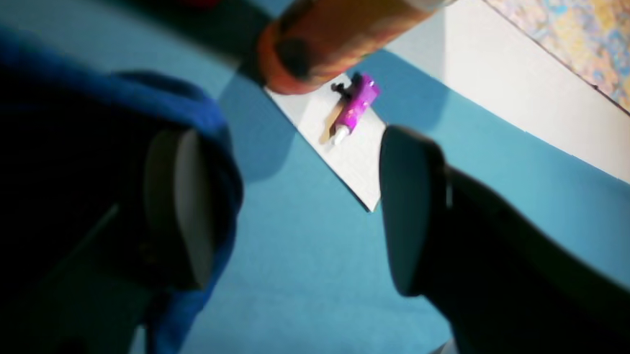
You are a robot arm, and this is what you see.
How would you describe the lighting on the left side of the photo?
Dark and heavily shadowed.
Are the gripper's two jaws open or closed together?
The gripper's jaws are open, with a gap between them.
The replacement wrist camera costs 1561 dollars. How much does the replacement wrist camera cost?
The replacement wrist camera costs 1561 dollars.
Which lies at the greater depth: point (x=539, y=105) or the orange bottle at (x=353, y=8)? Return JSON.
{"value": "point (x=539, y=105)"}
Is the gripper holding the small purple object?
No, the purple object is lying on a white surface beyond the gripper's jaws.
Please report the distance between the lens and point (x=253, y=288). Measure in cm. Roughly is fine. Return JSON.
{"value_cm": 27}
